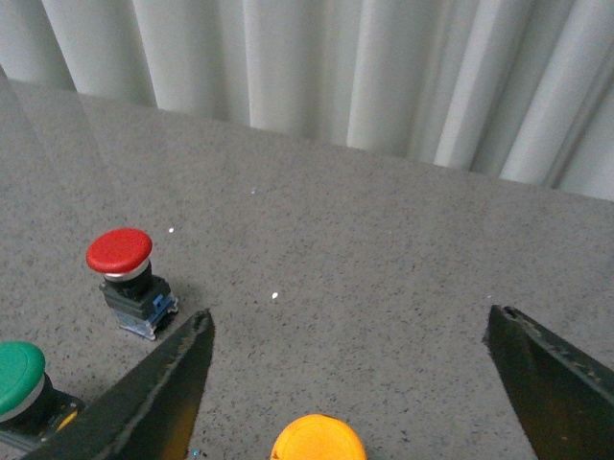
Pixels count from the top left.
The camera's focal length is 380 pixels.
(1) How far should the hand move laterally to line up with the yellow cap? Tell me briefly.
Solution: Roughly 0.4 cm left.
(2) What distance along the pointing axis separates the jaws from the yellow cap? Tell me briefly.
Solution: Still 1.6 cm.
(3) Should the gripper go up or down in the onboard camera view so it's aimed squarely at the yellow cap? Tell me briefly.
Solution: Shift down.
